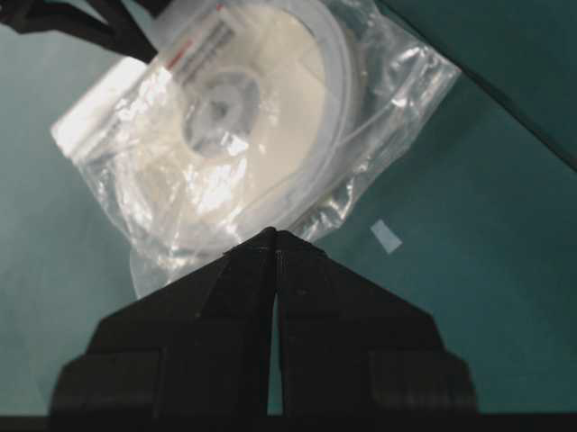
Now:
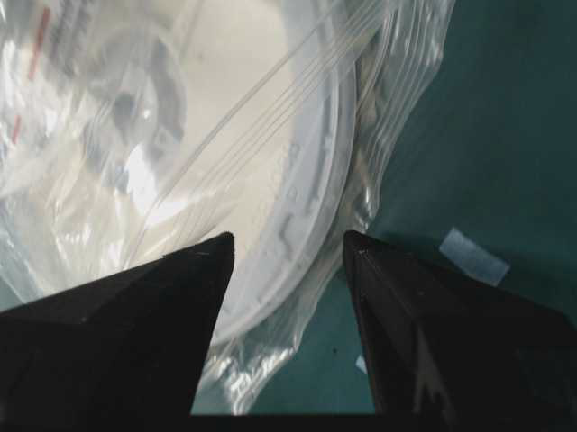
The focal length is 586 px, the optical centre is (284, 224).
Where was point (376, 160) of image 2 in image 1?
[351, 174]
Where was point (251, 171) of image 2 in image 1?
[283, 163]
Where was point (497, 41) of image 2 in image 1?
[424, 134]
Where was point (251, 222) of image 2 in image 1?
[273, 190]
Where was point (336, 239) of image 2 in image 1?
[317, 210]
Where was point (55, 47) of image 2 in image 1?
[188, 63]
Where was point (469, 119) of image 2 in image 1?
[401, 165]
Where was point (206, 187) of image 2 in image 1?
[254, 165]
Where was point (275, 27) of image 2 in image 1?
[322, 94]
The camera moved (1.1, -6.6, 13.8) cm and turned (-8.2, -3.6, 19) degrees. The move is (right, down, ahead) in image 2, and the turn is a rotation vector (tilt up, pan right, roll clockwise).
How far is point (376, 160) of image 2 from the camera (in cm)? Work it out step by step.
In image 1: (351, 174)
Lens distortion: small
Corrected for the turn = (351, 174) rotated by (8.2, 3.6, -19) degrees = (355, 62)
Parallax in y = 62 − 160 = -98 px
Pixels from centre = 62 − 224 = -162 px
Depth = (focal length × move down − pixels from centre × move ahead) / parallax = (586 × (-6.6) − (-162) × 13.8) / (-98) = (-3867.6 − (-2235.6)) / (-98) = -1632 / (-98) = 16.7 cm
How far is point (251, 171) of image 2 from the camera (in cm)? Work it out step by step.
In image 1: (283, 163)
Lens distortion: small
Corrected for the turn = (283, 163) rotated by (8.2, 3.6, -19) degrees = (285, 75)
Parallax in y = 75 − 171 = -96 px
Pixels from centre = 75 − 224 = -149 px
Depth = (focal length × move down − pixels from centre × move ahead) / parallax = (586 × (-6.6) − (-149) × 13.8) / (-96) = (-3867.6 − (-2056.2)) / (-96) = -1811.4 / (-96) = 18.9 cm
